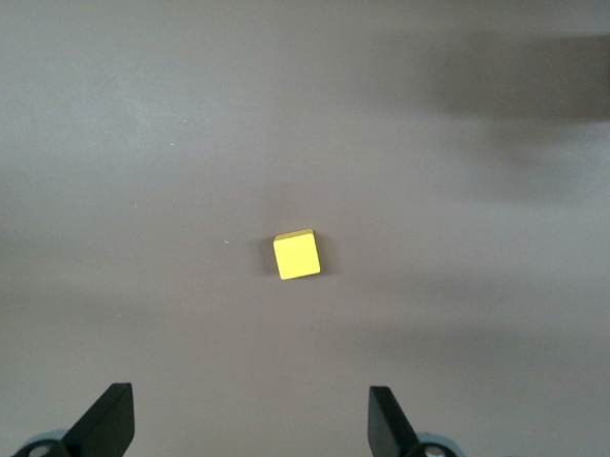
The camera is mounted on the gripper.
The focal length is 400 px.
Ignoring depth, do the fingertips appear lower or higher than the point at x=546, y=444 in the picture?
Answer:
Higher
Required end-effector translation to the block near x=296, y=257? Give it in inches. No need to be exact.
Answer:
Right: 1 inch, up: 1 inch and forward: 13 inches
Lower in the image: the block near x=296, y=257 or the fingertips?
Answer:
The fingertips
